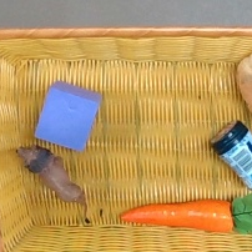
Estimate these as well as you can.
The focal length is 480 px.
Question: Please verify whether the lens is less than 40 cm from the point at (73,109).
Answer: no

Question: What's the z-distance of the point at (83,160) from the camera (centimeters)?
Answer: 62.0 cm

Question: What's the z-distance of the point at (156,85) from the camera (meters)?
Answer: 0.601 m

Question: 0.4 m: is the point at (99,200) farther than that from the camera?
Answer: yes

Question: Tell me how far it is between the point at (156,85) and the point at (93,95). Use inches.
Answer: 3.2 in

